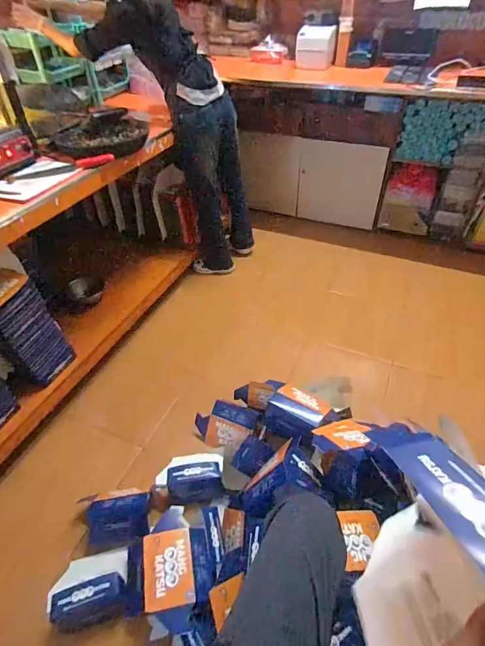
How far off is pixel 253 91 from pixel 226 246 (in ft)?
3.072

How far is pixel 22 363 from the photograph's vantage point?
136.0 centimetres

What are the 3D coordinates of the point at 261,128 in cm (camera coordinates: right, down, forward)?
(11.8, -119.0, 228.4)

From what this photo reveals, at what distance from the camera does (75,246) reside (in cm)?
157.9

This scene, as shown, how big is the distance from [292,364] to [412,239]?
1293mm

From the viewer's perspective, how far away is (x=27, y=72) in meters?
1.584

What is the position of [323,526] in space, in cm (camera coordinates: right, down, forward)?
(13.6, 34.1, 62.7)

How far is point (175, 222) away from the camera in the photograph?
2.047 metres

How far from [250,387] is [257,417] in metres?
0.121

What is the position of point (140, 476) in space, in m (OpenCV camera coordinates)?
(-0.408, 0.612, 1.495)

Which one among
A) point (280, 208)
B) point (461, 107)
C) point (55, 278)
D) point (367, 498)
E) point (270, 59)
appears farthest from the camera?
point (280, 208)

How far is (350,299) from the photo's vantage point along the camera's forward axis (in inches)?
80.63

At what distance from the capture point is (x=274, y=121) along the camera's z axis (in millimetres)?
2257

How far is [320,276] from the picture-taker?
2.144 m

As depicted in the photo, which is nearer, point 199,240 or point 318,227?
point 199,240

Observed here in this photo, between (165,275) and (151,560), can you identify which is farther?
(165,275)

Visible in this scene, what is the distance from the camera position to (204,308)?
191.4cm

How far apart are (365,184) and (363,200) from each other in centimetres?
10.4

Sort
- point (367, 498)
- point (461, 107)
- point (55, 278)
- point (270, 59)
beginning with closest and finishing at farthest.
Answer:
1. point (367, 498)
2. point (55, 278)
3. point (461, 107)
4. point (270, 59)

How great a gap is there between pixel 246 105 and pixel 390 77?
0.809 meters

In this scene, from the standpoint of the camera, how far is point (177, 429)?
5.442 feet

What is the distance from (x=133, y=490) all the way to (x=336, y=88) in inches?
86.81

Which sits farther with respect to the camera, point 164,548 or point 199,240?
point 199,240
